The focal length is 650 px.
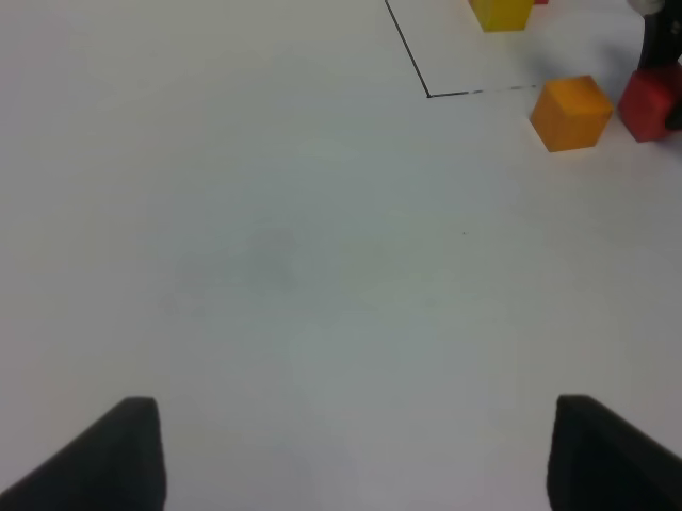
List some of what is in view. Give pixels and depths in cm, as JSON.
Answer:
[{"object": "red cube", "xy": [647, 103], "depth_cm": 49.7}, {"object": "orange cube", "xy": [572, 112], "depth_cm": 48.1}]

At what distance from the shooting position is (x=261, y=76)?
1.784ft

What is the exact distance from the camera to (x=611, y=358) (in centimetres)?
40.2

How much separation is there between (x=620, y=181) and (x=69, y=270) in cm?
39.7

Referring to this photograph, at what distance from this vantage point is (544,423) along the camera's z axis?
0.38 m

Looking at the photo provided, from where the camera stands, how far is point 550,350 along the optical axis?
403 millimetres

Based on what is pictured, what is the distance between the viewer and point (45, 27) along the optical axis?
56.7cm

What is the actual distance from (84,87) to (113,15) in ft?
0.32

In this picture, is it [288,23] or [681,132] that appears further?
[288,23]

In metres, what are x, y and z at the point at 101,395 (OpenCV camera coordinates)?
(-0.135, 0.082, 0.371)

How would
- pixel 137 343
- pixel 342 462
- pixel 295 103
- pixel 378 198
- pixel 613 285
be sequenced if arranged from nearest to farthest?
pixel 342 462 → pixel 137 343 → pixel 613 285 → pixel 378 198 → pixel 295 103

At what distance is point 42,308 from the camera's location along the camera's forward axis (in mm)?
403

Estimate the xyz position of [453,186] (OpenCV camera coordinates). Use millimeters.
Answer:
(84, -48, 481)

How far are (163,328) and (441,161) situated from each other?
0.24 metres

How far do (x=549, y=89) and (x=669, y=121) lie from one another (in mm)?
92

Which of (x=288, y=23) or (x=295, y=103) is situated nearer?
(x=295, y=103)

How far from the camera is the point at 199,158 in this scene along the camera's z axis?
0.48 m

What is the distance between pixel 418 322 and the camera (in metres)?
0.41
